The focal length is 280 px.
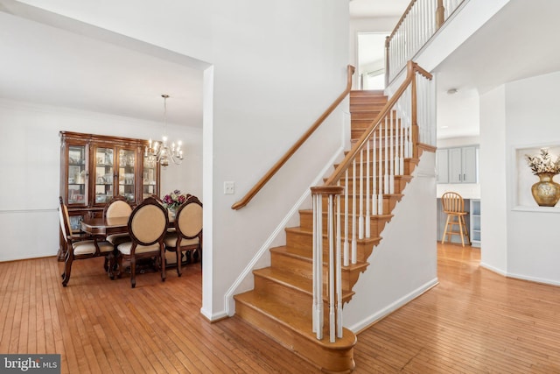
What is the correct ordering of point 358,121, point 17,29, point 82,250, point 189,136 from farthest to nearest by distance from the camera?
point 189,136 → point 358,121 → point 82,250 → point 17,29

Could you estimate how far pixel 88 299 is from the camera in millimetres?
2922

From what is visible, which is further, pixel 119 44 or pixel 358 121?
pixel 358 121

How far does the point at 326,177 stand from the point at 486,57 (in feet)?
7.24

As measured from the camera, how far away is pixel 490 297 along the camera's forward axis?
3.02 meters

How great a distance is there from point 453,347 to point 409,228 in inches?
43.1

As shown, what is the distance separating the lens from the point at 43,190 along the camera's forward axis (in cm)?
492

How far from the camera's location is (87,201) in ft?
16.4

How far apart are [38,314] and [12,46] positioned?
2759mm

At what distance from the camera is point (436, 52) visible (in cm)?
335

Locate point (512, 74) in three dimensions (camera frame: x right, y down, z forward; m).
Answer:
(2.97, -1.43, 3.53)

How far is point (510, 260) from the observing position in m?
3.76

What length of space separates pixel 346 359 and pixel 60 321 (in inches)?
95.9

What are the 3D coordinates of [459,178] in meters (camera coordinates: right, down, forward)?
(4.47, -0.22, 6.86)

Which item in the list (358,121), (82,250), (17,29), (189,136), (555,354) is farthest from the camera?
(189,136)

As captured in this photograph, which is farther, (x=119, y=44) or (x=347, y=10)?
(x=347, y=10)

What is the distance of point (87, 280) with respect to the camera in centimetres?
358

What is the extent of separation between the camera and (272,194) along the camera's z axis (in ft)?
9.46

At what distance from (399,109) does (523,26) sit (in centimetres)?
120

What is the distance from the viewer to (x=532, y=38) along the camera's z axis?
8.75 feet

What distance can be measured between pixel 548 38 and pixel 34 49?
5.27m

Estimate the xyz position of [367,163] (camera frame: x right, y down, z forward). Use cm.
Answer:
(76, -20, 237)

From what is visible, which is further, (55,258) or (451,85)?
(55,258)
